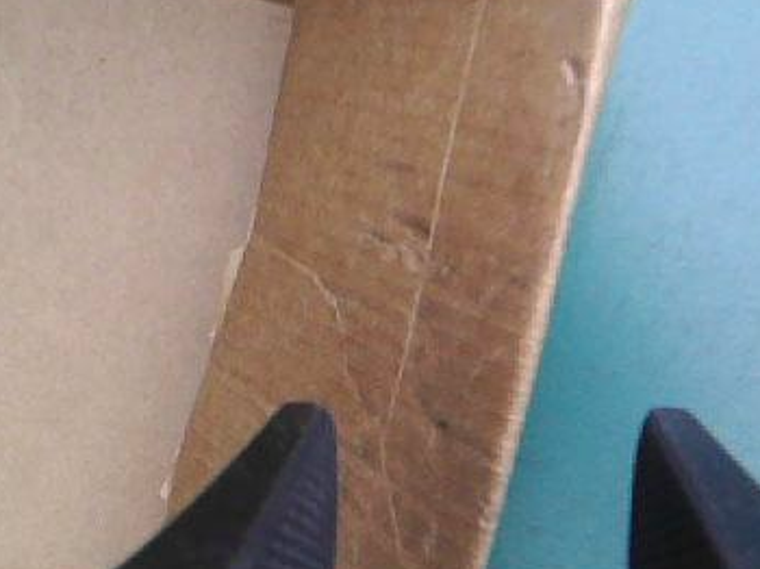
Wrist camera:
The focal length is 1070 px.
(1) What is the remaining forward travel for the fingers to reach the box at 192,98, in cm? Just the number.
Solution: 16.7
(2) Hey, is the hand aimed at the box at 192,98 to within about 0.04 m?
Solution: nope
